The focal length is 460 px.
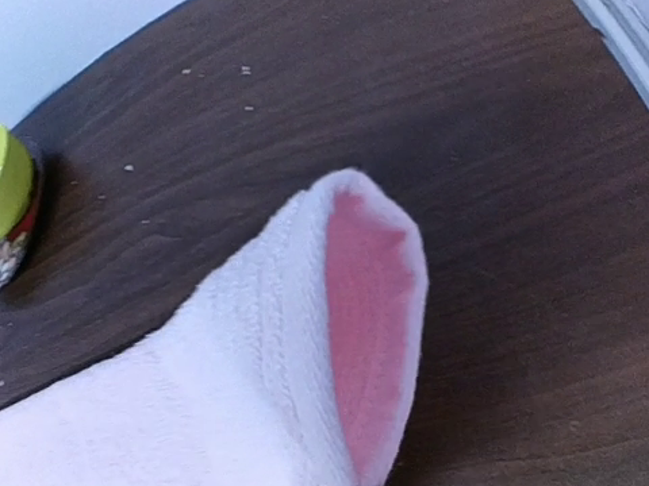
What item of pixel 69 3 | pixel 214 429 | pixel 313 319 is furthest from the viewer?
pixel 69 3

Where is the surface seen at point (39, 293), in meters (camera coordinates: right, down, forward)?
(-0.235, 0.039, 0.327)

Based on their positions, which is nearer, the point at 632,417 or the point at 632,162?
the point at 632,417

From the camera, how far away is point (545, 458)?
0.171 meters

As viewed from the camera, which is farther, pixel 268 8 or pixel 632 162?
pixel 268 8

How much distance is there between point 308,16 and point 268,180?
0.425ft

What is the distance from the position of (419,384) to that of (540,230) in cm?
9.3

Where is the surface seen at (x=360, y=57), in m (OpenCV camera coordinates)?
(0.021, -0.117, 0.272)

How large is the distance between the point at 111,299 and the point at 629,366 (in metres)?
0.309

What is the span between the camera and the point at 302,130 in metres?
0.270

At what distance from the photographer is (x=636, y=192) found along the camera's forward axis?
7.41 inches

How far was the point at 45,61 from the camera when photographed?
0.379m

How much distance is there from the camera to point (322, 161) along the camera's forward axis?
0.259 m

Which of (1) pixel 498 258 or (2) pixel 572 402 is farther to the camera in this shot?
(1) pixel 498 258

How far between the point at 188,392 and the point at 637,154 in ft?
0.890

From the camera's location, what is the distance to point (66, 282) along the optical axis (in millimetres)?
316

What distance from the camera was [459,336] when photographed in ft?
0.665

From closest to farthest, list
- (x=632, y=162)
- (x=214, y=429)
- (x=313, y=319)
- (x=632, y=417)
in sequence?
(x=313, y=319), (x=632, y=417), (x=632, y=162), (x=214, y=429)

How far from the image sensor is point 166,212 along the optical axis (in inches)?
11.51

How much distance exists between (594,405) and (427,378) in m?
0.079

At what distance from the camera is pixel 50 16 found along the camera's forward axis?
338 mm

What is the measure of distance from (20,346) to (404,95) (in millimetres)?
353

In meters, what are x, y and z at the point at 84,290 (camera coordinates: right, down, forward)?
(-0.177, 0.033, 0.305)
